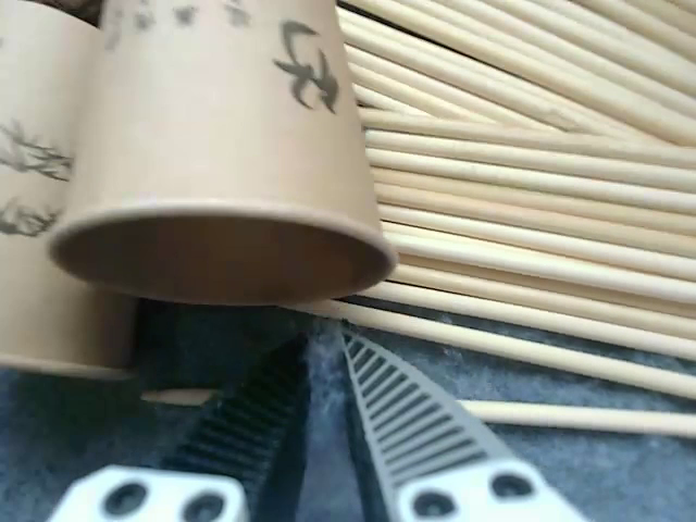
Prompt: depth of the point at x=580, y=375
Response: ~0.139 meters

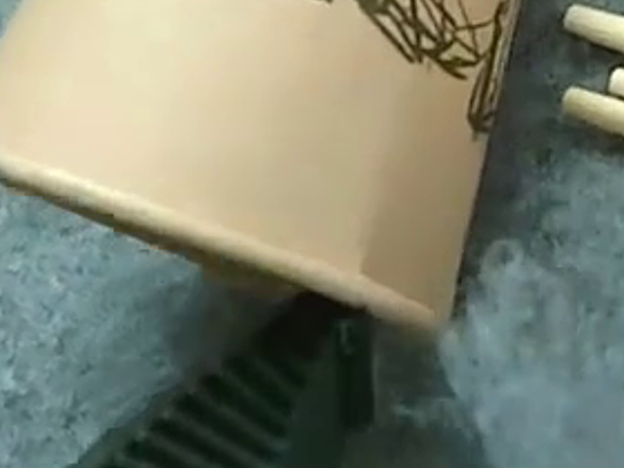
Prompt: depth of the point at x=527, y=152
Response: ~0.155 meters

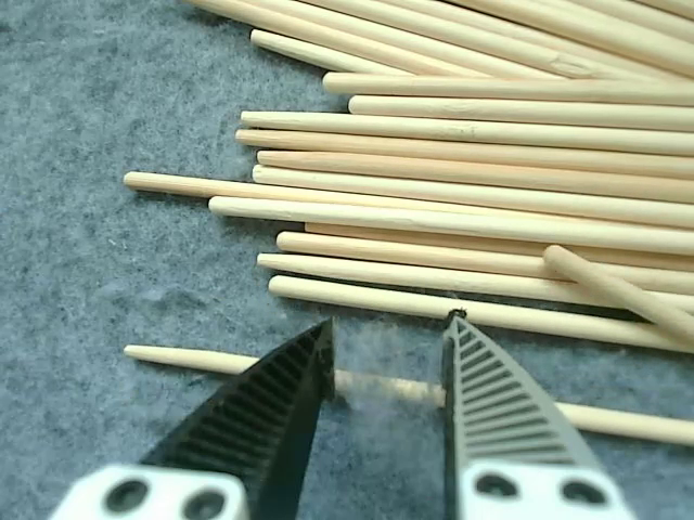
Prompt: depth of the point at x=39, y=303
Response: ~0.161 meters

